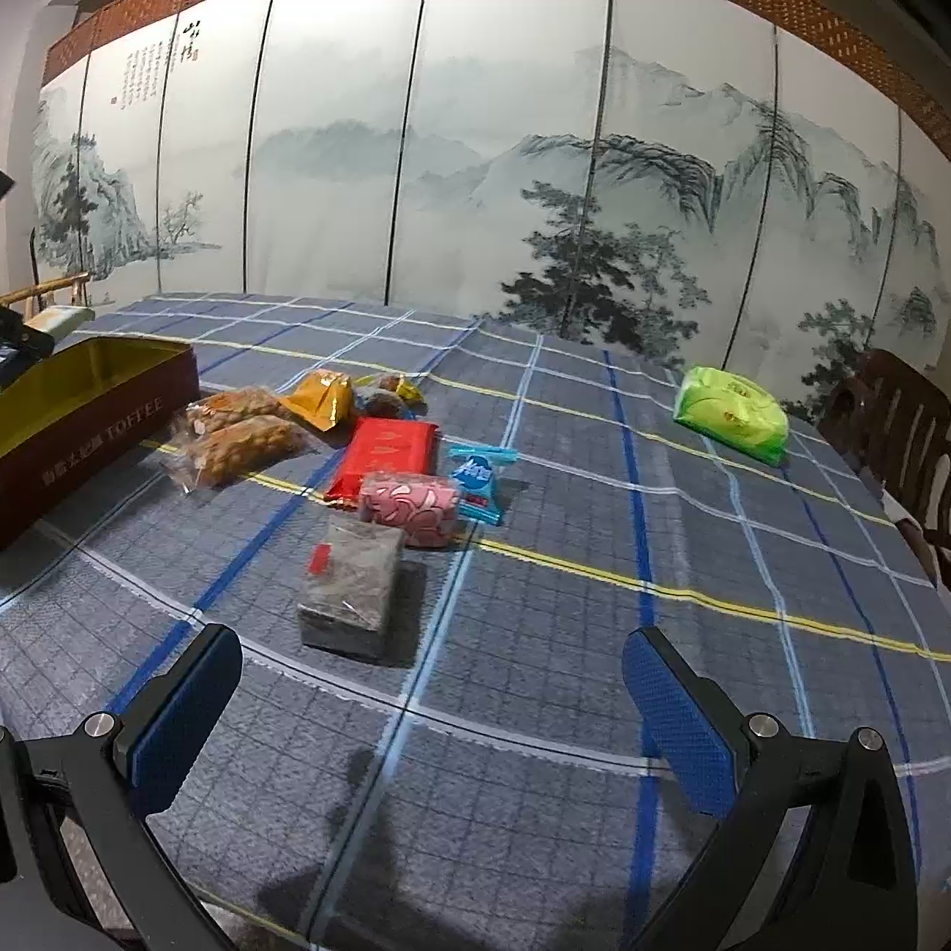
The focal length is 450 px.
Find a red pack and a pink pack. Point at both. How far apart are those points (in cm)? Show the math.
Red pack: pixel (382, 444), depth: about 29.9 cm
Pink pack: pixel (418, 503), depth: about 22.4 cm
Gap across the image: about 4.6 cm
Depth gap = 29.9 - 22.4 = 7.5 cm
Straight-line distance = sqrt(gap across the image^2 + depth gap^2) = sqrt(4.6^2 + 7.5^2) = 8.8 cm
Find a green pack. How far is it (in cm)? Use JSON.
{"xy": [719, 404], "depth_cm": 39.7}
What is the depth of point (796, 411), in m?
1.032
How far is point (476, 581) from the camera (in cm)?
22.4
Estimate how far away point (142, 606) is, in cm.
18.0
